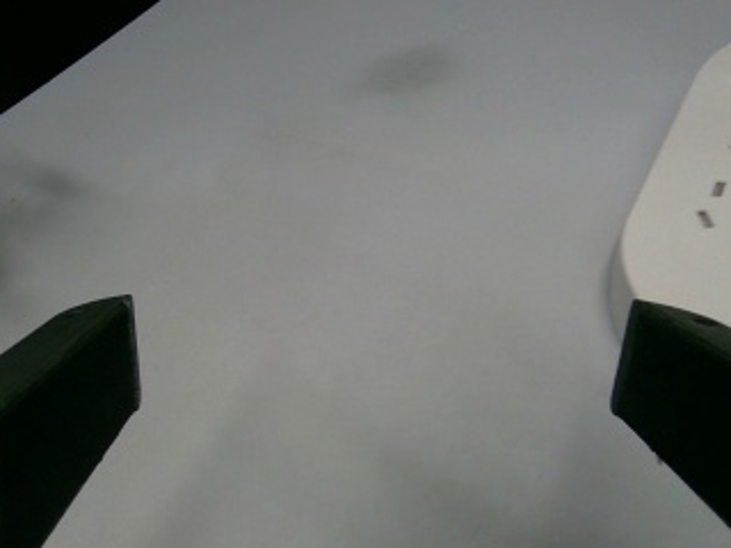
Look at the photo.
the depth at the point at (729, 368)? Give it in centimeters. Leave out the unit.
7.3
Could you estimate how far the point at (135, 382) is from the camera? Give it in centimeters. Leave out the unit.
8.8
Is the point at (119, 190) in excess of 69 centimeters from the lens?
No.
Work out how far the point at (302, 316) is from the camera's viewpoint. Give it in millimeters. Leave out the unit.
217
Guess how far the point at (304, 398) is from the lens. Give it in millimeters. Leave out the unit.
193
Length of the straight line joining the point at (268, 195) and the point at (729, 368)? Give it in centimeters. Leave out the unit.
23.6
